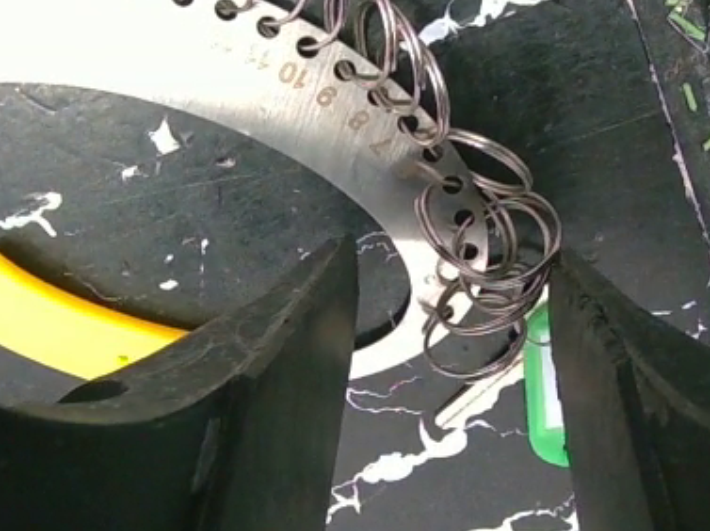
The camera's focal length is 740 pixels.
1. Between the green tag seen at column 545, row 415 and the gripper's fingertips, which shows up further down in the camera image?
the green tag seen at column 545, row 415
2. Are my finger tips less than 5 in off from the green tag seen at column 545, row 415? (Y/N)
Y
